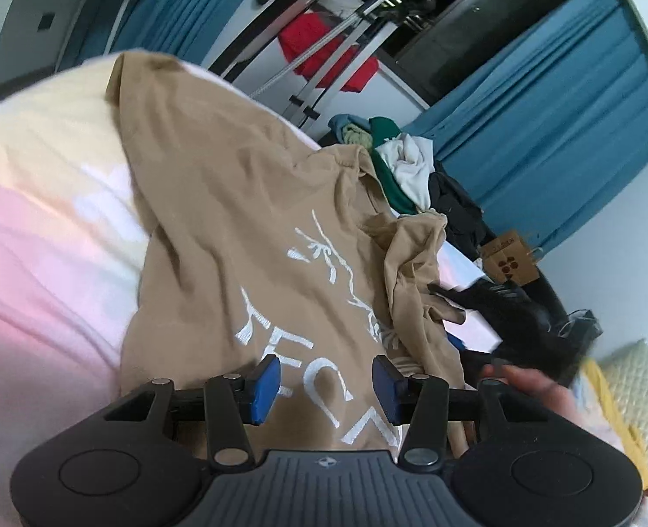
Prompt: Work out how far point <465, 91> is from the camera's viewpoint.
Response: 1340 mm

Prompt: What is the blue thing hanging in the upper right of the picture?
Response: Curtain

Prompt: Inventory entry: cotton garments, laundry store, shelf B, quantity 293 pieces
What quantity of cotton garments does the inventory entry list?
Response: 293 pieces

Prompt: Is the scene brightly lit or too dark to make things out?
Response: Brightly lit

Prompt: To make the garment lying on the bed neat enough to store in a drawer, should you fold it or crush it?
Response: Fold

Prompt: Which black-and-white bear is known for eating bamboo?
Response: The giant panda

